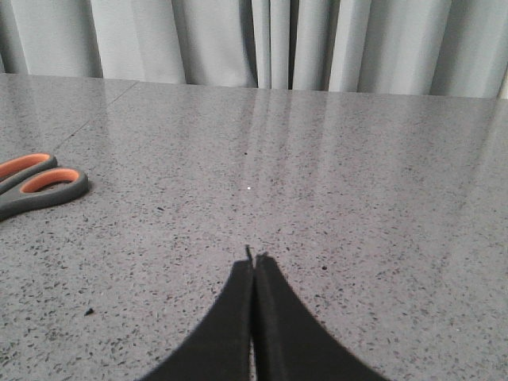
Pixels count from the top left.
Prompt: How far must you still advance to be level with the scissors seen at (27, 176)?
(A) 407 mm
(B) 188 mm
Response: (B)

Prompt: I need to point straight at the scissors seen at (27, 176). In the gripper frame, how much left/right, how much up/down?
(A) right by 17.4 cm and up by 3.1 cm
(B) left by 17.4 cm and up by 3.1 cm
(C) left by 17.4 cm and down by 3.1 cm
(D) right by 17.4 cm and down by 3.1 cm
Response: (C)

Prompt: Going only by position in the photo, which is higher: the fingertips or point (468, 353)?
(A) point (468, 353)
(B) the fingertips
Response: (B)

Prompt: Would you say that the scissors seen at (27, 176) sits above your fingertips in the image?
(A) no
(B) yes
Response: (B)

